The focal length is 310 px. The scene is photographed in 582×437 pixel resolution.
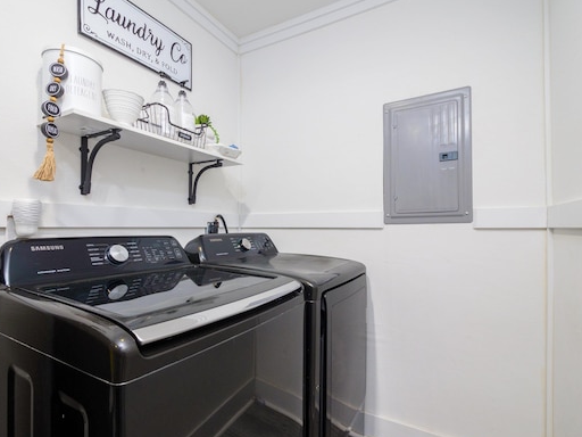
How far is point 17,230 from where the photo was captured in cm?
99

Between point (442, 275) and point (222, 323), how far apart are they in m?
1.26

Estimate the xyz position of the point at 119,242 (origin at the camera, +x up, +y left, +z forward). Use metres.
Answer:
(-0.09, 0.63, 1.10)

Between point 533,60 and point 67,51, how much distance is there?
1852mm

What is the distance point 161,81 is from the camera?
4.77 ft

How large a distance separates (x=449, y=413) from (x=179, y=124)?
191cm

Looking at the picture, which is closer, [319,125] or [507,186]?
[507,186]

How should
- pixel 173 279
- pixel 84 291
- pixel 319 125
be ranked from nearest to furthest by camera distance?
pixel 84 291 < pixel 173 279 < pixel 319 125

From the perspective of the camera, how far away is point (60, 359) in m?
0.54

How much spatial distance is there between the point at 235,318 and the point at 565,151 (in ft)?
4.41

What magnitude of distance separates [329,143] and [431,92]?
0.57 metres

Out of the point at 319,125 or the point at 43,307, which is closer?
the point at 43,307

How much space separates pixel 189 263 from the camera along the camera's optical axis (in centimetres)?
128

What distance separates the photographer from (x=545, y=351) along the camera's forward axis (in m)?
1.36

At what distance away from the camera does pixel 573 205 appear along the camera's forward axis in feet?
3.58

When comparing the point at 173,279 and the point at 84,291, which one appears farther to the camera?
the point at 173,279

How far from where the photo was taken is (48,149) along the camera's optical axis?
1.03m

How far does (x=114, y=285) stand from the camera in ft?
2.81

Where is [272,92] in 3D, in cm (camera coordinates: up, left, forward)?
(82, 13, 206)

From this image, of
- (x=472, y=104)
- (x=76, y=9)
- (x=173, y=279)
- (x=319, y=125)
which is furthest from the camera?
(x=319, y=125)

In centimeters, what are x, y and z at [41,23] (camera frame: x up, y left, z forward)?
(72, 93, 112)

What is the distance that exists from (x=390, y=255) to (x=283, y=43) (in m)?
1.48

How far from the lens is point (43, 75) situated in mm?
1058
